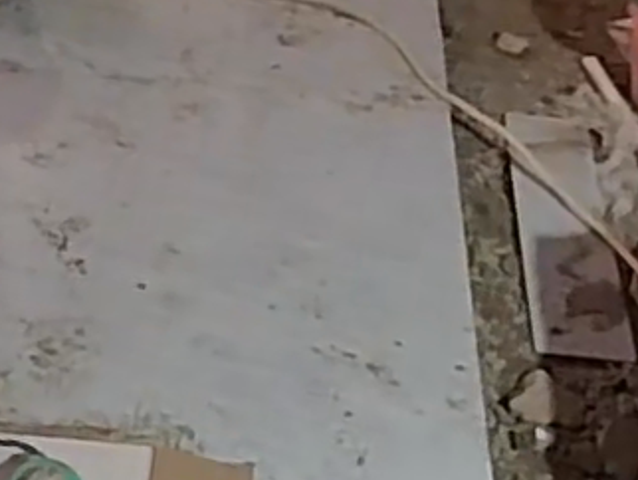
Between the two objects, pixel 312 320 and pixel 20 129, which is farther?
pixel 20 129

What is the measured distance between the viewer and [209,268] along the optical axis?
1.147 m

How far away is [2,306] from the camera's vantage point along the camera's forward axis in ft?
3.570

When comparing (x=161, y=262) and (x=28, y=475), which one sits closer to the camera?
(x=28, y=475)

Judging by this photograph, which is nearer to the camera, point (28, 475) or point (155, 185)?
point (28, 475)

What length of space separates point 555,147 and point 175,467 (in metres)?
0.689

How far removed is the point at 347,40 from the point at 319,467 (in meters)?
0.685

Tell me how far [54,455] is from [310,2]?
32.74 inches

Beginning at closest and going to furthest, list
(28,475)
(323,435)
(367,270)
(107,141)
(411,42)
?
(28,475), (323,435), (367,270), (107,141), (411,42)

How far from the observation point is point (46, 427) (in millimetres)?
980

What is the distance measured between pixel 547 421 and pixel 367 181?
0.326 meters

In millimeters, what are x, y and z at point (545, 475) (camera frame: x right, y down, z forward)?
(206, 215, 1056)

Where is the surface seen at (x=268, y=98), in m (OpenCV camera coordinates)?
(-0.062, -0.173, 1.376)

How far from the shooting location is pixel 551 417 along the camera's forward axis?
1101mm

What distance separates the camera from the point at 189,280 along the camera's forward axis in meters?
1.139

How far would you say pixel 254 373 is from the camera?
1.054m

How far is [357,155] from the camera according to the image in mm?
1289

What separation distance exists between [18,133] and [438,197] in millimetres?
496

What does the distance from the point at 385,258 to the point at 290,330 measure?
0.454 feet

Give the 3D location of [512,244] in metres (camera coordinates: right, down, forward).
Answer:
(0.213, 0.006, 1.285)

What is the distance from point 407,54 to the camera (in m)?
1.486

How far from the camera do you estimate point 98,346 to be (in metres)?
1.071

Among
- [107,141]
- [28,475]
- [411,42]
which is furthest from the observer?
[411,42]
